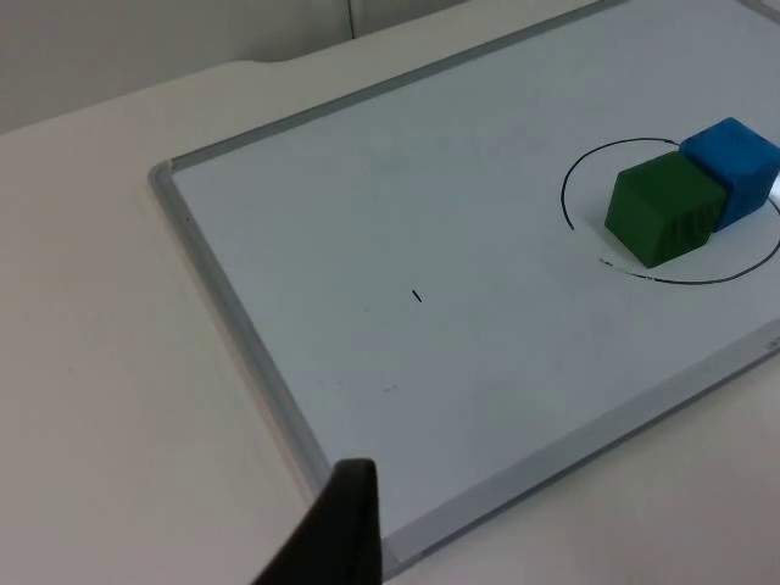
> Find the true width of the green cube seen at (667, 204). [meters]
0.074 m
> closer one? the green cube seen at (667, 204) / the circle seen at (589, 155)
the green cube
